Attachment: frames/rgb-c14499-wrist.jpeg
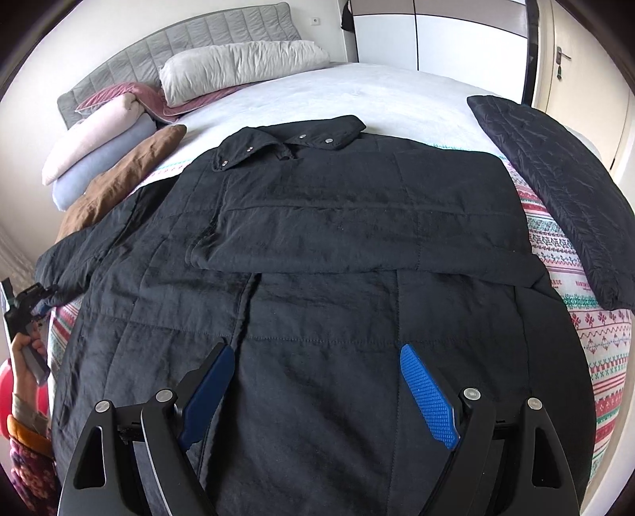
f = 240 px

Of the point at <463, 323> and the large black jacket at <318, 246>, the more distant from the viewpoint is the large black jacket at <318, 246>.
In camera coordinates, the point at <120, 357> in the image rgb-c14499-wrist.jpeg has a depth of 18cm.
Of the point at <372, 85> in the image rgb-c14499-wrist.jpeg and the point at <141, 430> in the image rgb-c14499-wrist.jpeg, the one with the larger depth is the point at <372, 85> in the image rgb-c14499-wrist.jpeg.
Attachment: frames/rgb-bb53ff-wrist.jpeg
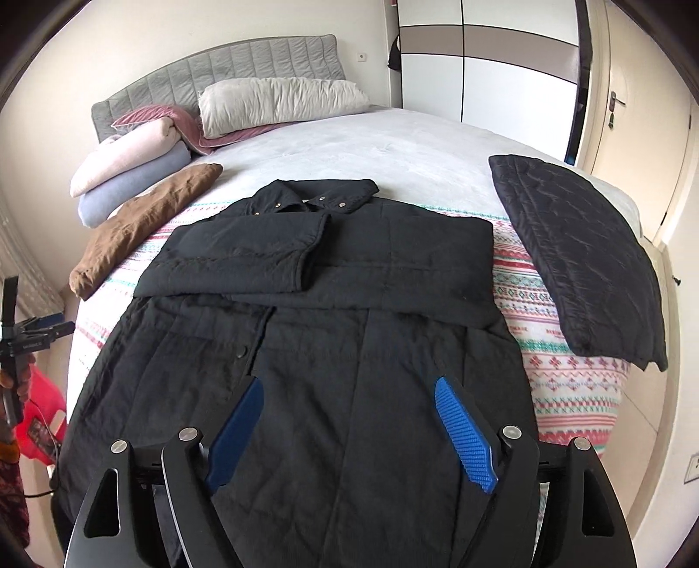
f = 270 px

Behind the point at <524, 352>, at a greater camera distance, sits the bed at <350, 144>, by 55cm.
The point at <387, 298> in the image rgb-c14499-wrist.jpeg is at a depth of 18cm.
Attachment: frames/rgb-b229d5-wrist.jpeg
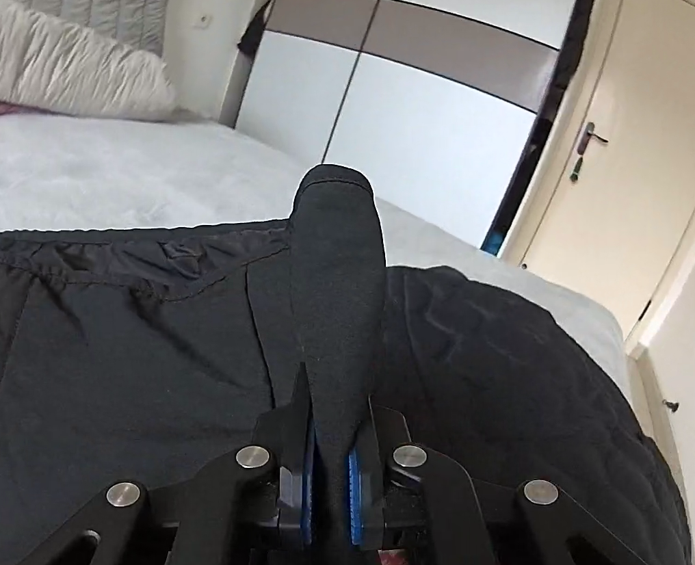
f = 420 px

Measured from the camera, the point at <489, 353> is 43cm away.
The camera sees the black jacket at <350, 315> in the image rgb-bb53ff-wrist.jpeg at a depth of 31cm.
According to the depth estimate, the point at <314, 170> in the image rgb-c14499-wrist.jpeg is 27cm from the camera.
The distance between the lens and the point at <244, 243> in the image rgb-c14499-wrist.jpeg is 22cm.
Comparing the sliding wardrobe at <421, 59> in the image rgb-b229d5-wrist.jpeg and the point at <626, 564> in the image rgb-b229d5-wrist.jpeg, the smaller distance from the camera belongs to the point at <626, 564> in the image rgb-b229d5-wrist.jpeg.
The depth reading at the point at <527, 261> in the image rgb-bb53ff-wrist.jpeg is 37cm.
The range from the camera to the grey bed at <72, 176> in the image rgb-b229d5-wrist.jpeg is 65cm.
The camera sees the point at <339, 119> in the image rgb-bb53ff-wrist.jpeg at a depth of 117cm.
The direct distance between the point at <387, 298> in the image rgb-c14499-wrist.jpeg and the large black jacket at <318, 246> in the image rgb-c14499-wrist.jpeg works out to 7cm.
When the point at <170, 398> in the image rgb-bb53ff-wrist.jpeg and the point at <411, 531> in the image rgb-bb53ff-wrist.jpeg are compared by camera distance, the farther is the point at <170, 398> in the image rgb-bb53ff-wrist.jpeg.
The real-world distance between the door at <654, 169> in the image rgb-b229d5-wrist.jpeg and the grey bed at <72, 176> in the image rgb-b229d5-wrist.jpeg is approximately 235cm.
